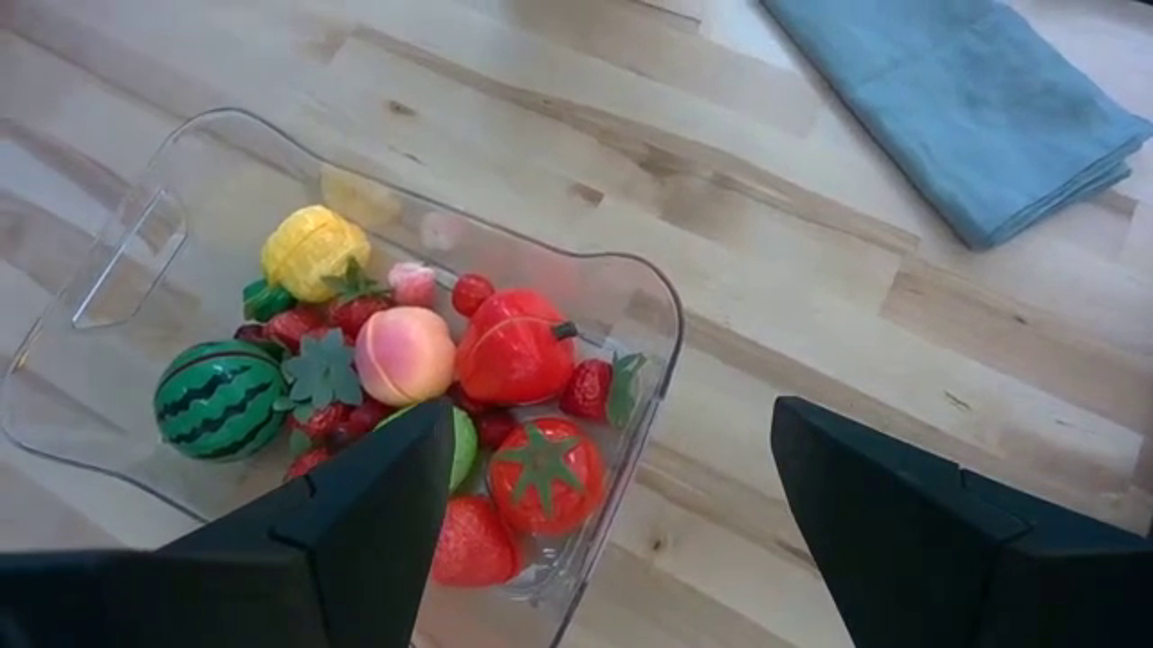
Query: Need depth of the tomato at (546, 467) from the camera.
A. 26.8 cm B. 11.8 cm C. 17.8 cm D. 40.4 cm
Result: A. 26.8 cm
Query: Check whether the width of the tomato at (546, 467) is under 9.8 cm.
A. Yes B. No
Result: A. Yes
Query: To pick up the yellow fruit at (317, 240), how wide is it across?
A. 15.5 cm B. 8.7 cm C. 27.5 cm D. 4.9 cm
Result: D. 4.9 cm
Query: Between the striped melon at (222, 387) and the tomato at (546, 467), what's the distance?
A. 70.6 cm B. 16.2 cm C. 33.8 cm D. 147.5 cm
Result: B. 16.2 cm
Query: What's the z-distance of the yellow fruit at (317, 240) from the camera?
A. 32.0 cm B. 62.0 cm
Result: A. 32.0 cm
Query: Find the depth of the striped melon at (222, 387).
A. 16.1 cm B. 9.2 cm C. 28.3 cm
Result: C. 28.3 cm
